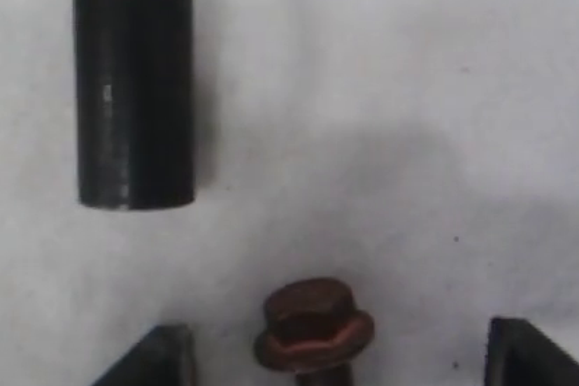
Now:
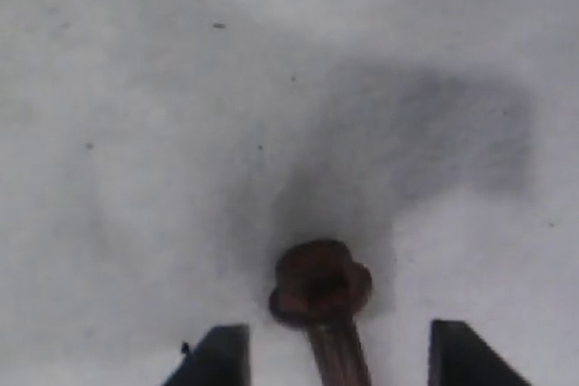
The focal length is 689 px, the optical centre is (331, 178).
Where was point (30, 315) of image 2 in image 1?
out of view
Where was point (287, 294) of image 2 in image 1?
moved
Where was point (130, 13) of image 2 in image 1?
out of view
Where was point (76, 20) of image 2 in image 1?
out of view
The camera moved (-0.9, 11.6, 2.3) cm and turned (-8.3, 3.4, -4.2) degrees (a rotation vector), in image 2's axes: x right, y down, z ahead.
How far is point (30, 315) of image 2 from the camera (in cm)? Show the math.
In image 1: out of view, so can't triangulate
Depth ≈ 13.6 cm
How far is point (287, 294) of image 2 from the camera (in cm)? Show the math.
In image 1: it moved, so can't triangulate
Depth ≈ 13.6 cm
